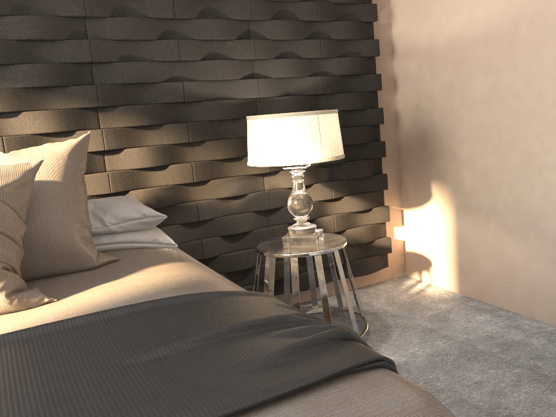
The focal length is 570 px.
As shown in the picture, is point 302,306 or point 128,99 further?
point 302,306

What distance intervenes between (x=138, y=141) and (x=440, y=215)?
173cm

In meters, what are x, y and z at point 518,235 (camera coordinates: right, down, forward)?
(1.20, 0.13, 2.75)

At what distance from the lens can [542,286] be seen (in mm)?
2653

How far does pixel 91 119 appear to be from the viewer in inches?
106

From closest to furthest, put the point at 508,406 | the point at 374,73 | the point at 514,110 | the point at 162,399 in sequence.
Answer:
the point at 162,399, the point at 508,406, the point at 514,110, the point at 374,73

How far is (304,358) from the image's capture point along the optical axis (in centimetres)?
115

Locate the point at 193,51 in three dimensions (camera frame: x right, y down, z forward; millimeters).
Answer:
(-410, -773, 2835)

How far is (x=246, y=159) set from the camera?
3023 millimetres

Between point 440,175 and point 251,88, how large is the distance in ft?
3.88

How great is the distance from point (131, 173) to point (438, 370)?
167 cm

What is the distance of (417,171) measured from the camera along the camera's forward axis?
339 cm

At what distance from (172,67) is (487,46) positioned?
1562mm

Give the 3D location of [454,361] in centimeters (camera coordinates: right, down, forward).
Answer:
(76, 66, 239)

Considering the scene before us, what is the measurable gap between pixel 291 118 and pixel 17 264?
1239 millimetres

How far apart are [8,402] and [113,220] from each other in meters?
1.31

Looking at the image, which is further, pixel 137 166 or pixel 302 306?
pixel 302 306

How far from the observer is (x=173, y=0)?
275 cm

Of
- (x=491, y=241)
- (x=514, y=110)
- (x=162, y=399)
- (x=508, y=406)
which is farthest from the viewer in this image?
(x=491, y=241)

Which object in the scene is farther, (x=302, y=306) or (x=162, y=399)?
(x=302, y=306)

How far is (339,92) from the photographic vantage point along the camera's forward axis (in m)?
3.23

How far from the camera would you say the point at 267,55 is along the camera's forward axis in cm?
300

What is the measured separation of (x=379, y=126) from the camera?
11.2 ft
